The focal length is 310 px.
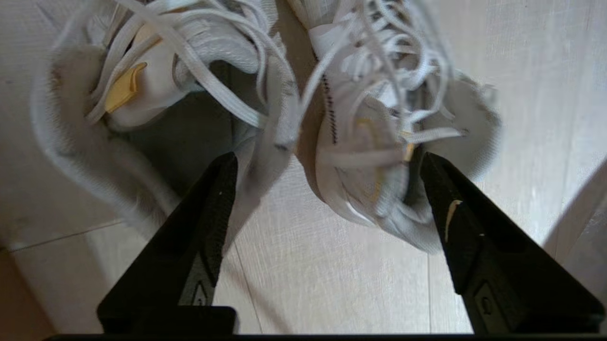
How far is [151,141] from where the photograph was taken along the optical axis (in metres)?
0.206

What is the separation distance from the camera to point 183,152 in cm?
21.1

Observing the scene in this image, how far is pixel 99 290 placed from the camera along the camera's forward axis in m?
0.236

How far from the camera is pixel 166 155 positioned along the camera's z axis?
21.1 cm

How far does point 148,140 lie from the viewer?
20.4cm

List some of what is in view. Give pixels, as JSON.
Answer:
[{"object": "near-box shoe", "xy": [156, 70]}]

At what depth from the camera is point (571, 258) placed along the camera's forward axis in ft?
1.311

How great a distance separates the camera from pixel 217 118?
203mm

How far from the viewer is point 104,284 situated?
9.26 inches
